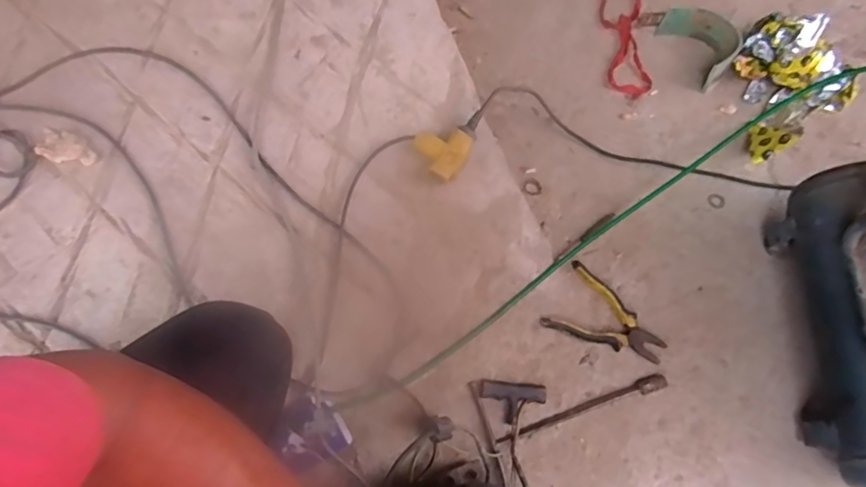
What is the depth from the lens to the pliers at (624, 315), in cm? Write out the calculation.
Opposite edges: (573, 260), (658, 363)
True size across the view ≈ 20.8 cm
Size in pixels = √((658 − 573)² + (363 − 260)²) = 134 px
Focal length ≈ 510 px
Depth = focal length × true size / size in pixels = 510 × 20.8 / 134 = 79.2 cm
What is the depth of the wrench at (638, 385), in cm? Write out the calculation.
Opposite edges: (497, 438), (666, 380)
True size across the view ≈ 26.2 cm
Size in pixels = √((666 − 497)² + (438 − 380)²) = 179 px
Depth = focal length × true size / size in pixels = 510 × 26.2 / 179 = 74.6 cm
